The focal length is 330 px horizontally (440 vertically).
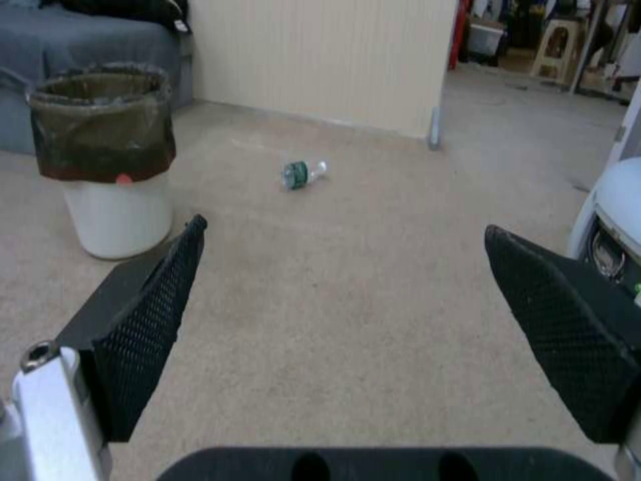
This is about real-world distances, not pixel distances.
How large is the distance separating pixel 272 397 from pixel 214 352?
0.392ft

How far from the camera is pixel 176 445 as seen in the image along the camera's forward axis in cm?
41.9

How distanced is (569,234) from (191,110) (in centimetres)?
149.6

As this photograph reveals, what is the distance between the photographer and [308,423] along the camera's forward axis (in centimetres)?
45.6

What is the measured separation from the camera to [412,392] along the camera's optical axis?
0.51m

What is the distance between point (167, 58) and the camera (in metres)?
1.33

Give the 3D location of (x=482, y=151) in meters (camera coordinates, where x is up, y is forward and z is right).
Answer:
(0.302, 1.441, 0.707)

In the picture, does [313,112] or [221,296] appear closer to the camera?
[221,296]

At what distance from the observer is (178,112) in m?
1.48

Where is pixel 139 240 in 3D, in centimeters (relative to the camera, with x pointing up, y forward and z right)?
(0.4, 69.5, -38.7)

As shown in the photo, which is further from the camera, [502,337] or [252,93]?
[252,93]

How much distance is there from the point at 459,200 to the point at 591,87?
3.08m

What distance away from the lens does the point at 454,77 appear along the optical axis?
296.0cm

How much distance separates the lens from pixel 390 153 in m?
1.31

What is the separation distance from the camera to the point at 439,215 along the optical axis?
0.96 meters

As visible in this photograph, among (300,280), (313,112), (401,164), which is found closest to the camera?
(300,280)

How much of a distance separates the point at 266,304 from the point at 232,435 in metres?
0.22
